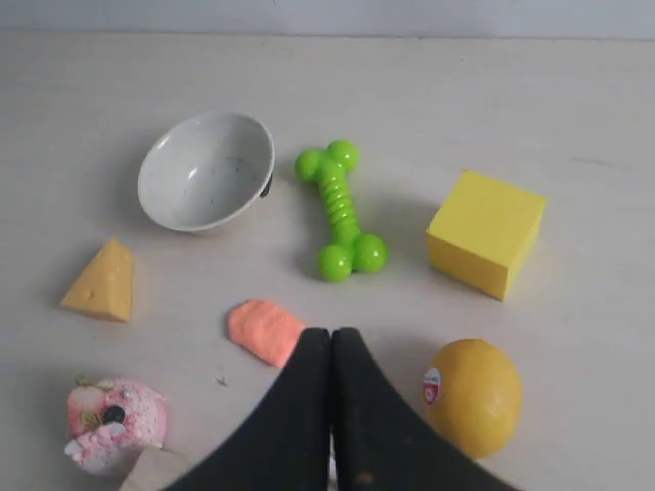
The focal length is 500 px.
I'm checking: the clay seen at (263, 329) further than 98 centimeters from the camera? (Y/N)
N
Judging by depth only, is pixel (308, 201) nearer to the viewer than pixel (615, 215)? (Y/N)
N
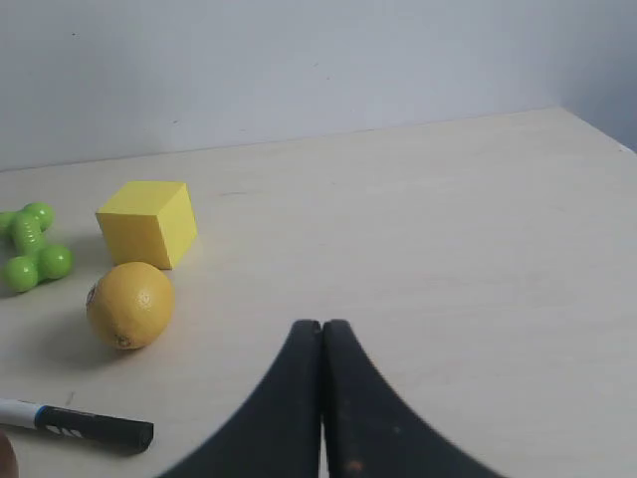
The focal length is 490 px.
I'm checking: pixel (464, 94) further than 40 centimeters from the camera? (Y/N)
Y
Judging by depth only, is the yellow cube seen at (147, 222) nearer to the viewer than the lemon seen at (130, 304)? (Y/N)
N
